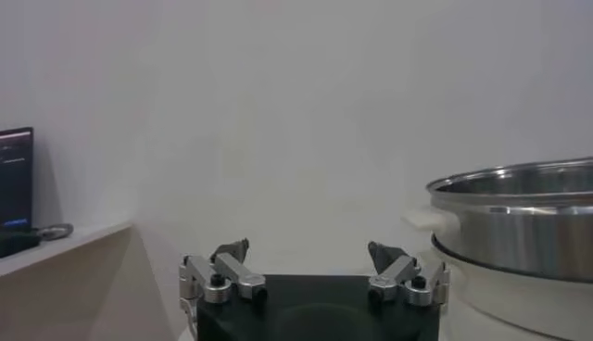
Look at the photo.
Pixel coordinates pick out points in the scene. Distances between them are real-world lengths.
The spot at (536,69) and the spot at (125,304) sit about 115 cm from each other.
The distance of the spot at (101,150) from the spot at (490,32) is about 97 cm.
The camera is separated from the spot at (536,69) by 69 cm.
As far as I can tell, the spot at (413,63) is 69 cm from the camera.
